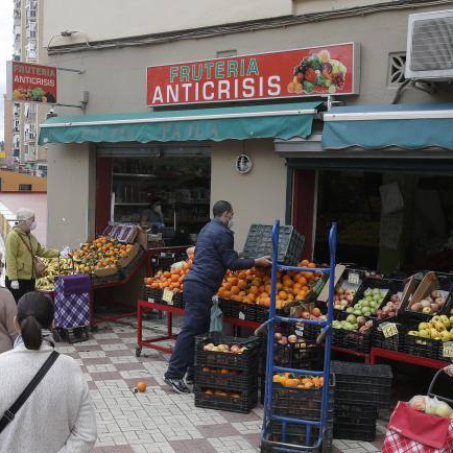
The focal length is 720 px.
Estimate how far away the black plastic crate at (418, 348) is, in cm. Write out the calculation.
Endpoints: (400, 341), (441, 351)
Real size ≈ 40.5 cm
Size in the image = √((441 − 400)² + (351 − 341)²) = 42 px
Depth = focal length × real size ÷ size in the image = 720 × 40.5 ÷ 42 = 694.3 cm
